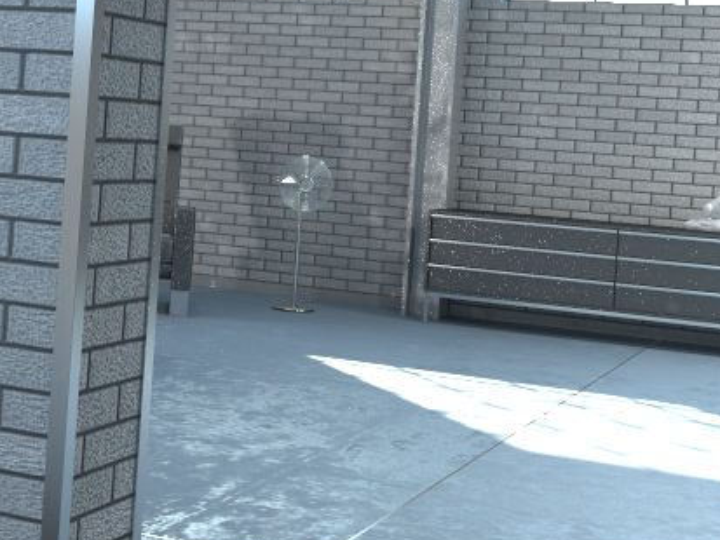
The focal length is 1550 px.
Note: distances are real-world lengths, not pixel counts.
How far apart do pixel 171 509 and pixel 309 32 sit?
607 centimetres

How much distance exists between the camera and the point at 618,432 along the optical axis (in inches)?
250

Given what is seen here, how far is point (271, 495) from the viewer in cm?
481

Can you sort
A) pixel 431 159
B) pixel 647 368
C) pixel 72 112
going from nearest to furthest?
pixel 72 112 < pixel 647 368 < pixel 431 159

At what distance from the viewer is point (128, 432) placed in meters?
2.81

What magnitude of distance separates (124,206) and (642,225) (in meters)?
6.94

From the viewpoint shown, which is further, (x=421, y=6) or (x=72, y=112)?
(x=421, y=6)

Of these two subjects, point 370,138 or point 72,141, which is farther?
point 370,138

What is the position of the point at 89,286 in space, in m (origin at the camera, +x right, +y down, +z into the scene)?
(-0.46, 0.03, 2.62)

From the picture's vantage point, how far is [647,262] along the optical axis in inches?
354

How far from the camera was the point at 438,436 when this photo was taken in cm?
597

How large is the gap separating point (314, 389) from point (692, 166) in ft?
11.8

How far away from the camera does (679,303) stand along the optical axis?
8.98 m

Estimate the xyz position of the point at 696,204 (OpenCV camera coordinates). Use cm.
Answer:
(199, -40, 943)

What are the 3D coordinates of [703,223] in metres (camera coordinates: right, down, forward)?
(1.96, -0.28, 9.11)

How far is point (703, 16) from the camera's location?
30.6ft

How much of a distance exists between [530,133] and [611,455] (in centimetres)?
412

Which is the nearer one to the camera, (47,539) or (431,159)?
(47,539)

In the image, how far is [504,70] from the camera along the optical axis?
384 inches

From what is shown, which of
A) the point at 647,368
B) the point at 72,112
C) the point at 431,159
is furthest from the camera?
the point at 431,159

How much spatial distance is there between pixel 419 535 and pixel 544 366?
3.63 m

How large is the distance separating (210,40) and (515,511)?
20.2 ft

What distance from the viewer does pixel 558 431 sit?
629cm
